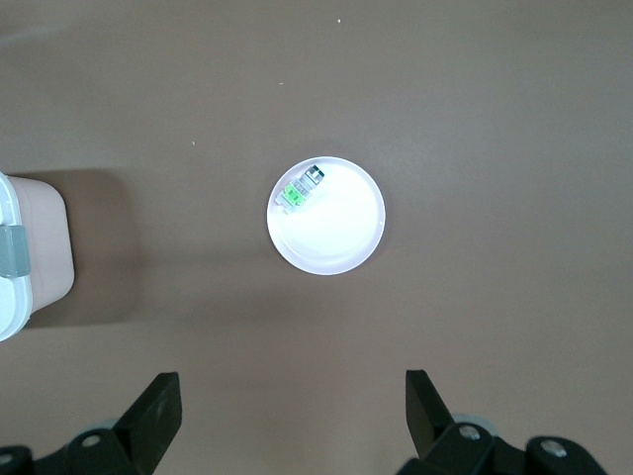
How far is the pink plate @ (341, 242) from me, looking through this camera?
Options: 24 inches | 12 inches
24 inches
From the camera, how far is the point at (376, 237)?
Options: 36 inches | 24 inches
24 inches
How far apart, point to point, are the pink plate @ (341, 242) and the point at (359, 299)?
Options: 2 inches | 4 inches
4 inches
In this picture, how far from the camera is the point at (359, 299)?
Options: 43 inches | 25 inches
25 inches
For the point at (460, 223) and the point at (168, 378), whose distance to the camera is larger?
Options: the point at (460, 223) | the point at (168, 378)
the point at (460, 223)
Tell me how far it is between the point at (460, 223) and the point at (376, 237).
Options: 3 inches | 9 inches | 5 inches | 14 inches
5 inches
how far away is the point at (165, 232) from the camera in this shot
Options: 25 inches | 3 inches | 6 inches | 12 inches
25 inches
